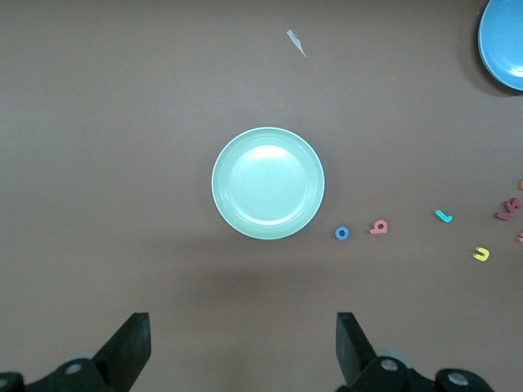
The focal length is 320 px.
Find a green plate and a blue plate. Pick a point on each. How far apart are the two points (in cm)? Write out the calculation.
Green plate: at (269, 182), depth: about 57.4 cm
Blue plate: at (502, 41), depth: about 55.3 cm
Difference across the image: about 47.8 cm
Depth difference = 57.4 - 55.3 = 2.1 cm
Distance = sqrt(difference across the image^2 + depth difference^2) = sqrt(47.8^2 + 2.1^2) = 47.8 cm
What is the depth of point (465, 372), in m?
0.097
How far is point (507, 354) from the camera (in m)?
0.626
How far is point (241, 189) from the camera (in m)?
0.573
